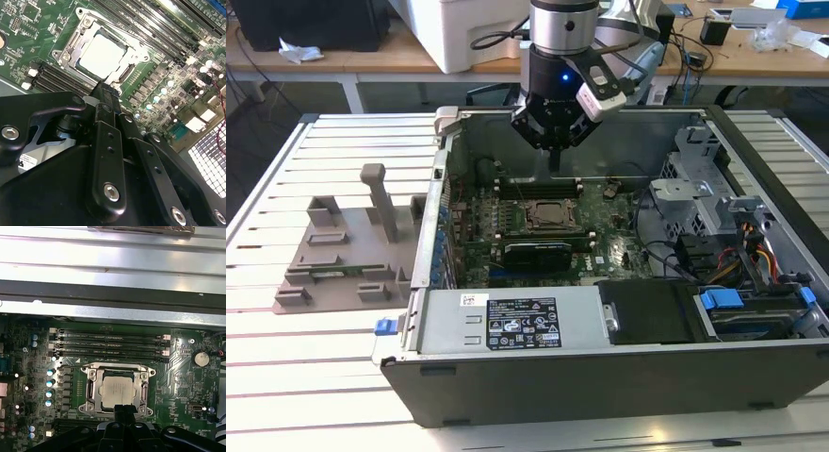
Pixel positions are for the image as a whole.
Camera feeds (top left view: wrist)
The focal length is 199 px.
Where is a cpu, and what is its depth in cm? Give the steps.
Pixel: (103, 55)
Endpoints: (90, 72), (112, 41)
Size in pixels = sqrt((112 - 90)**2 + (72 - 41)**2) = 38 px
Physical size ~ 4.4 cm
Depth = focal length * physical size / size in pixels = 199 * 4.4 / 38 = 23.0 cm
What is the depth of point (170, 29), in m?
0.226
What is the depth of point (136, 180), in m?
0.085
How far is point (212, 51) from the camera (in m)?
0.240
